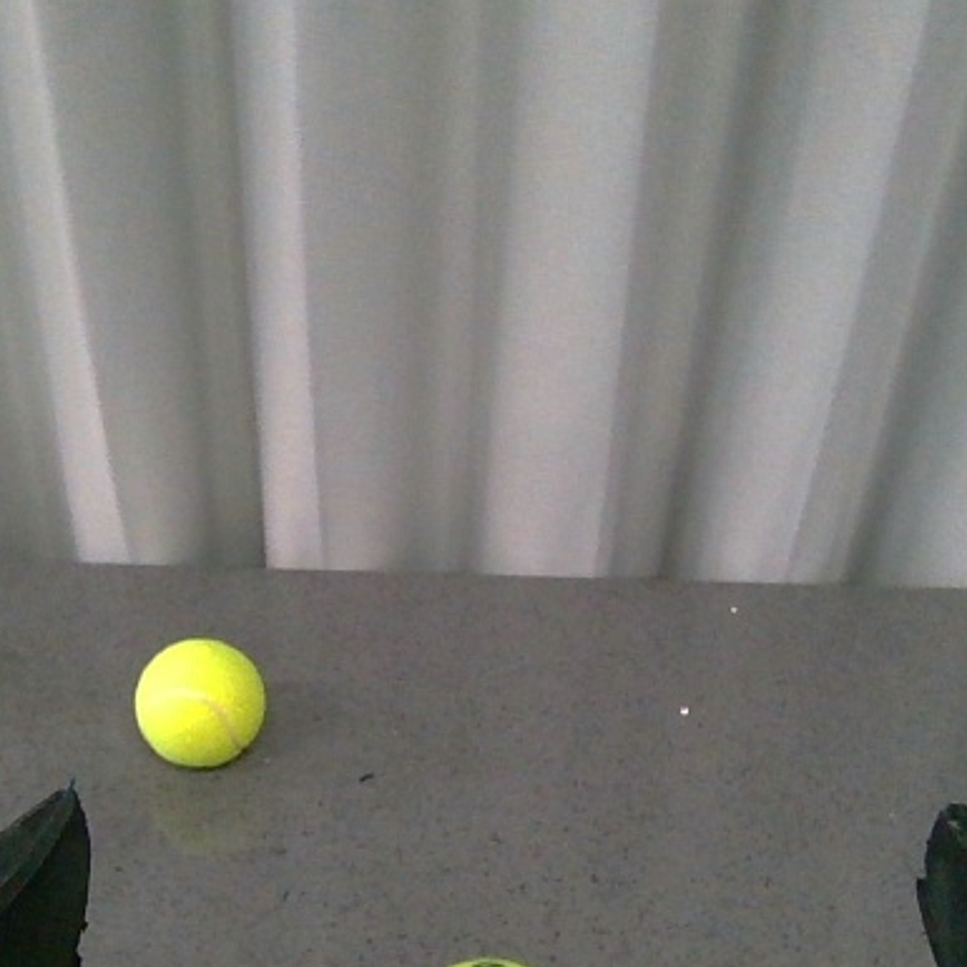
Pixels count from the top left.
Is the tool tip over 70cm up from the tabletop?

no

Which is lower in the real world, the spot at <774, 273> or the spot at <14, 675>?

the spot at <14, 675>

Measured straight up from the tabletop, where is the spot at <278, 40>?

~33.6cm

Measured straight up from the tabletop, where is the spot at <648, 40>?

~34.0cm

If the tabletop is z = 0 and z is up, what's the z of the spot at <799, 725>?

~0.0cm

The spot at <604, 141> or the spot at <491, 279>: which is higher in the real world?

the spot at <604, 141>

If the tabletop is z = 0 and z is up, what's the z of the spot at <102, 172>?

~26.6cm

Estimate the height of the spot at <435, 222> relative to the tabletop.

~23.8cm

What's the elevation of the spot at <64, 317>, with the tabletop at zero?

~18.1cm

